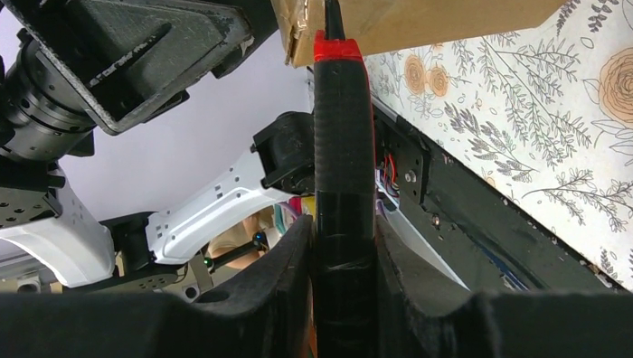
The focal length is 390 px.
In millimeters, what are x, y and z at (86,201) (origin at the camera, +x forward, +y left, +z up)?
(725, 409, -39)

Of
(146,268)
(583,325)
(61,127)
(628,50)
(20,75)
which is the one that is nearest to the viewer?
(583,325)

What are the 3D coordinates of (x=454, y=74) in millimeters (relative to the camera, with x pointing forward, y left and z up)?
(325, -118, 89)

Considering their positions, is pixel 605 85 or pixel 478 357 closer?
pixel 478 357

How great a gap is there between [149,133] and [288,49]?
590 mm

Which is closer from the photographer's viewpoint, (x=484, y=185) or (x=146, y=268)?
(x=484, y=185)

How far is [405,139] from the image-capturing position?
42.4 cm

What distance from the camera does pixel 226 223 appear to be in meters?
0.49

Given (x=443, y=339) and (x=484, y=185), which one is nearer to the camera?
(x=443, y=339)

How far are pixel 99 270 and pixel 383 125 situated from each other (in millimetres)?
372

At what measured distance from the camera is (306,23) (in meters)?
0.16

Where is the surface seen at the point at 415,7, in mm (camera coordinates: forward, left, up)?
(176, -46, 79)

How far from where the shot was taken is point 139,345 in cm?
3.3

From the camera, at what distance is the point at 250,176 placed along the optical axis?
0.45 metres

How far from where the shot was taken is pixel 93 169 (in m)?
0.70

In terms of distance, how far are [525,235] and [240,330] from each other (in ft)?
0.98

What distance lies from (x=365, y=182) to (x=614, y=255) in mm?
207

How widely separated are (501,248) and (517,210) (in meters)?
0.05

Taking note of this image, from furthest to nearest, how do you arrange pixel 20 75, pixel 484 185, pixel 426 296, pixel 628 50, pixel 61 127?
pixel 484 185, pixel 61 127, pixel 20 75, pixel 628 50, pixel 426 296

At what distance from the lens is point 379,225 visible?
125 millimetres

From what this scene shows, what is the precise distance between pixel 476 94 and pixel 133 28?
0.801ft

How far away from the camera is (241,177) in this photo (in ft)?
1.48

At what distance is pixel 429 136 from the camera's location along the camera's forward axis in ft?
1.27
